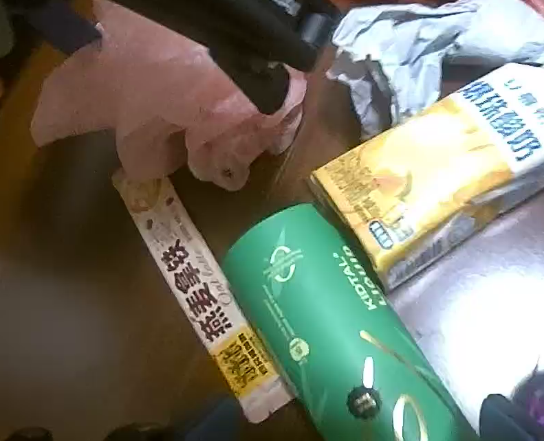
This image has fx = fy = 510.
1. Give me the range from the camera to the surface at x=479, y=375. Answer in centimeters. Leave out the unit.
19.2
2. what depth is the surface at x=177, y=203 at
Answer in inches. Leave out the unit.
10.0
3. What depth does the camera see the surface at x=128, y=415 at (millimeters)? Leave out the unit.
227
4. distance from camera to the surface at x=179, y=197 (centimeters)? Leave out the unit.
25.4
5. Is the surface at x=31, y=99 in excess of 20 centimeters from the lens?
yes
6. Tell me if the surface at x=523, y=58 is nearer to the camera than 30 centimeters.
yes
